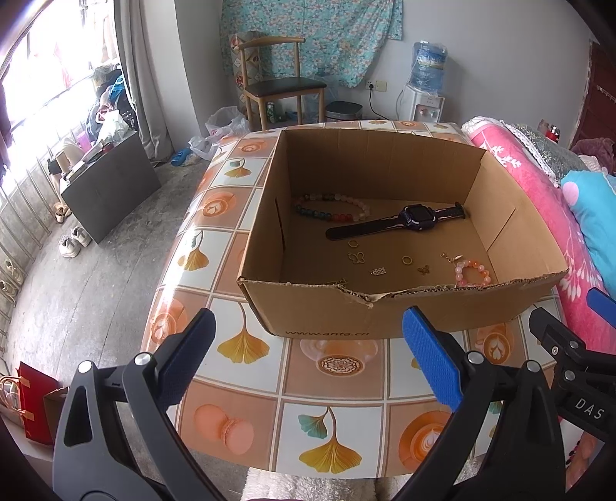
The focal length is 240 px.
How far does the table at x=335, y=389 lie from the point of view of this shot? Around 185mm
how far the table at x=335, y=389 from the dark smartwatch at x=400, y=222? Around 227mm
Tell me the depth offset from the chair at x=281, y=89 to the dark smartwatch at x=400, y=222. Around -724mm
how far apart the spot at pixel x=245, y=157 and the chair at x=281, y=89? Around 866mm
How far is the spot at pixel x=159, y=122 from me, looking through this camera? Around 1202mm
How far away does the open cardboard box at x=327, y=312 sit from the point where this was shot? Around 158mm
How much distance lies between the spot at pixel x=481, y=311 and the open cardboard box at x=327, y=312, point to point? Around 142mm
